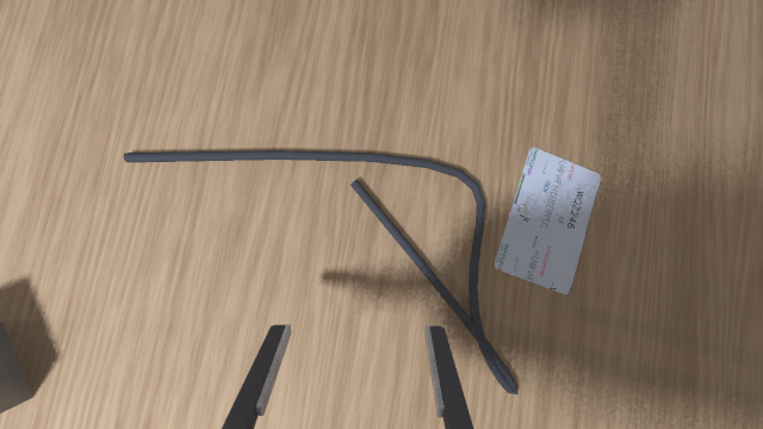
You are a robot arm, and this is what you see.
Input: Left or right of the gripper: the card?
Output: Right, as far as I can tell.
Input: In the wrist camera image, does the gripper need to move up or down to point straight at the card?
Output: Needs to go up.
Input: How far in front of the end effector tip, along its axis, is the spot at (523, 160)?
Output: I'd say 9.5 cm.
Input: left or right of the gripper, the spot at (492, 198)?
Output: From what I can see, right.
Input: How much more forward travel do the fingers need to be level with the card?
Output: 7.5 cm along the approach axis.
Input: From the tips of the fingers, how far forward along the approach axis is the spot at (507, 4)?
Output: Still 15.1 cm.
